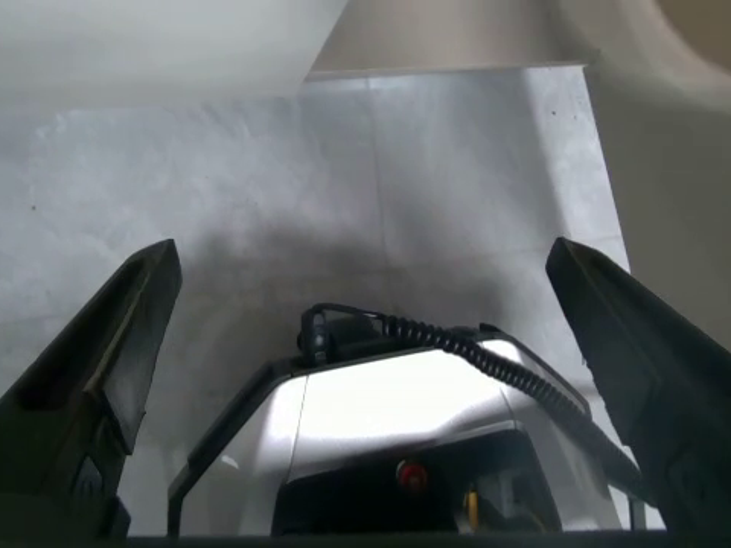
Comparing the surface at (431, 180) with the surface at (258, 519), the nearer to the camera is the surface at (258, 519).
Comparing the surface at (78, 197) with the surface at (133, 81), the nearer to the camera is the surface at (133, 81).
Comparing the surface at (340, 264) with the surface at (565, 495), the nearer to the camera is the surface at (565, 495).
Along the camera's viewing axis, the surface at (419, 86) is 728 mm out.
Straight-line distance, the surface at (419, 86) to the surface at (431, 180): 135 mm.
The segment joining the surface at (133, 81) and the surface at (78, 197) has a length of 244 mm.
